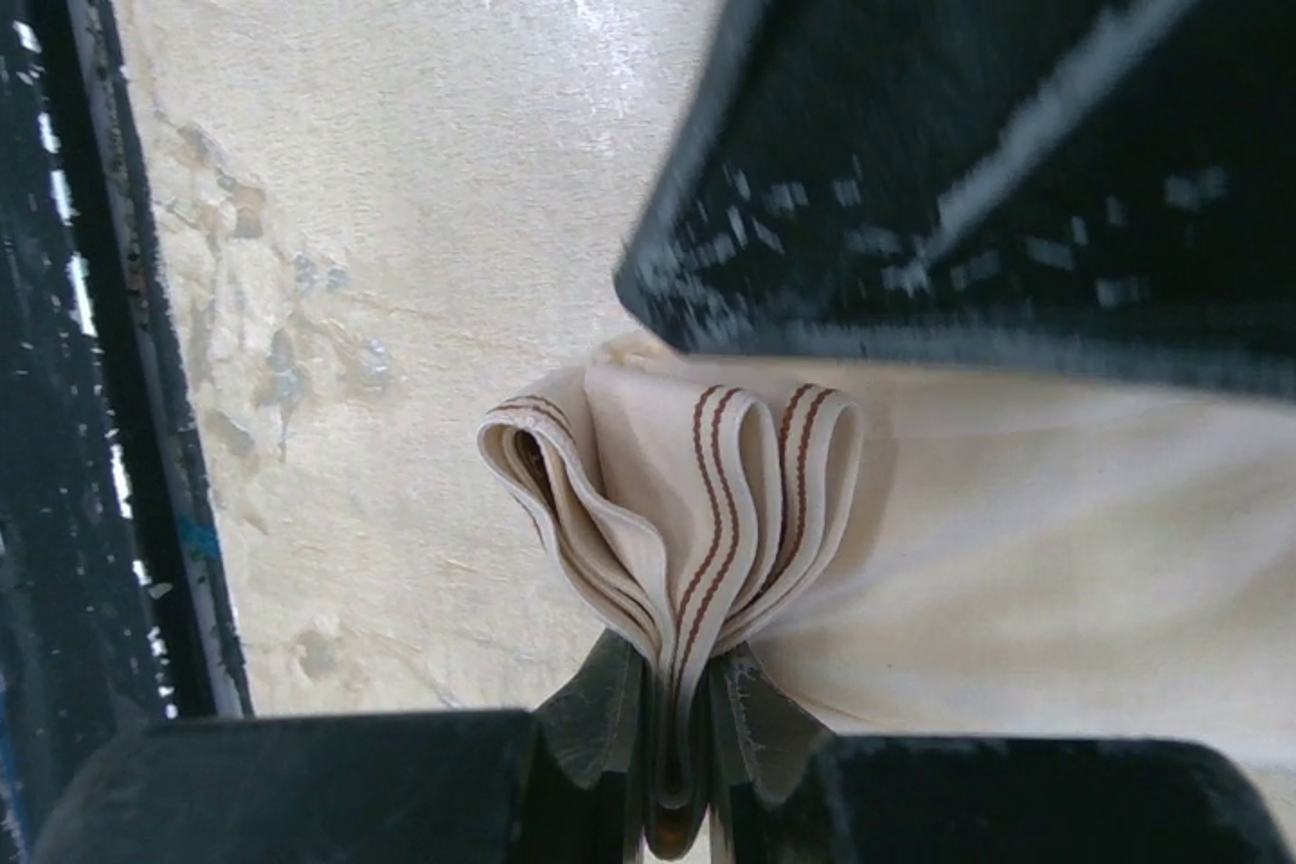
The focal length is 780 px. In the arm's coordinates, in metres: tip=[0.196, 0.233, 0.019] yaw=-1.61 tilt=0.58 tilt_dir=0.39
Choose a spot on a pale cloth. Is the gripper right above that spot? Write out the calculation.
Pale cloth: at (1005, 553)
Spot straight below the gripper: (698, 604)
Gap right in the image ≈ 0.056 m
Gap up in the image ≈ 0.017 m
Image right, in the arm's axes = (cos(yaw), sin(yaw)) = (cos(-1.61), sin(-1.61)) = (-0.039, -0.999)
Image up, in the arm's axes = (-sin(yaw), cos(yaw)) = (0.999, -0.039)
Move = gap right × image right + gap up × image up = 0.056 × (-0.039, -0.999) + 0.017 × (0.999, -0.039) = (0.015, -0.057) m
Target = tip + move = (0.196, 0.233) + (0.015, -0.057) = (0.211, 0.176) m
Distance to move = √(0.015² + (-0.057)²) = 0.059 m
Lined up (within 0.02 m)? 0.059 ≥ 0.02, so no
